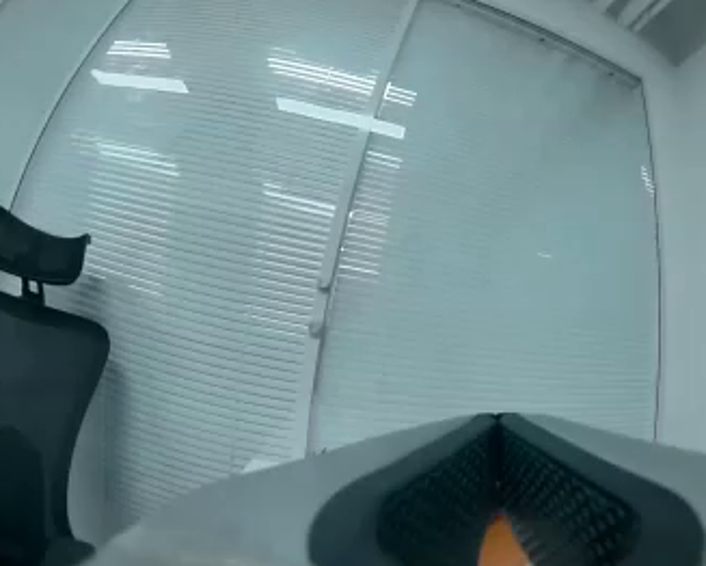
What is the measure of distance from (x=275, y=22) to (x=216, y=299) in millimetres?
842

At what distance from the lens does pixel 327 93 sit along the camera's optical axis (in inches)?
34.19

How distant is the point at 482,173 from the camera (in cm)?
81.9

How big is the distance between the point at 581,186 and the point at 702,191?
1.864 ft

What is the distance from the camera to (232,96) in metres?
0.88

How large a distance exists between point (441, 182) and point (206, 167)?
628mm

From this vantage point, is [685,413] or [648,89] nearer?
[685,413]

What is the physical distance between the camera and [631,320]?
748 millimetres

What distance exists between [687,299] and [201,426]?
1.52 metres

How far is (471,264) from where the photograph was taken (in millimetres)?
799

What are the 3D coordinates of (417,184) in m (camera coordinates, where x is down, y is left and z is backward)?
(-0.259, -0.161, -0.829)

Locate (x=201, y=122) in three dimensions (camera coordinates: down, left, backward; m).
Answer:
(-0.422, 0.444, -0.877)

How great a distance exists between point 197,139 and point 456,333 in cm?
86.0

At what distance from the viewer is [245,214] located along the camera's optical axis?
2.786 ft

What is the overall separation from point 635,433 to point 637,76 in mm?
1375

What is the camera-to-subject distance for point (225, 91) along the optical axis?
2.894ft

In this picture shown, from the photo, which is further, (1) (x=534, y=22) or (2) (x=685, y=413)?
(1) (x=534, y=22)

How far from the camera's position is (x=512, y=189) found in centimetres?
80.9

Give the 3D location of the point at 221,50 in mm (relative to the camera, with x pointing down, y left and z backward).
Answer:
(-674, 454, -897)

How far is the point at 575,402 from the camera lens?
2.446ft
